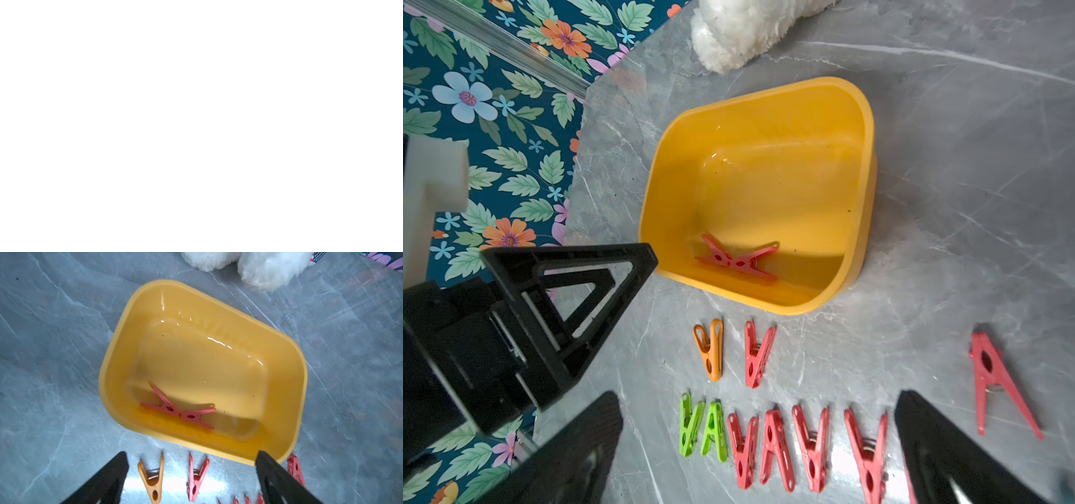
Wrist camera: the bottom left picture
[request] find the forward offset of the yellow storage box seen at (113, 374) from the fingertips along the gripper's pointing direction
Tell me briefly.
[reply] 8.3cm more.
[request] right shift needed to reach the yellow storage box seen at (113, 374)?
[reply] no
[request] To aim the TCP right at the yellow storage box seen at (113, 374), is that up or down in the image? Tell me briefly.
[reply] Up, in its own frame.
